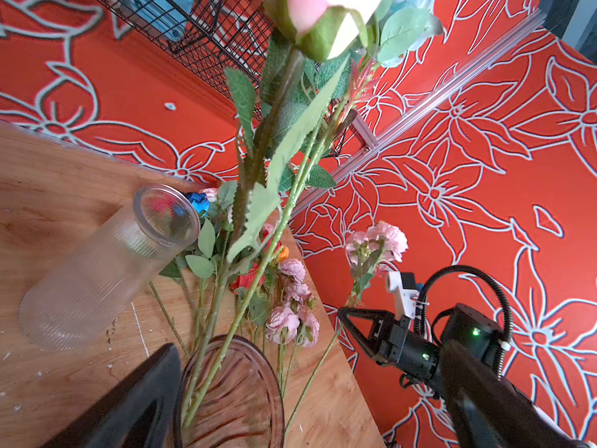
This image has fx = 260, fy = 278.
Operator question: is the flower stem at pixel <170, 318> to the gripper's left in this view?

Yes.

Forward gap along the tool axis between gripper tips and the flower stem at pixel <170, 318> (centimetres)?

Approximately 23.1 cm.

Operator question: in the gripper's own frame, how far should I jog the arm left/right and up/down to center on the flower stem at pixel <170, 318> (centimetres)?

20.9 cm to the left, 24.1 cm down.

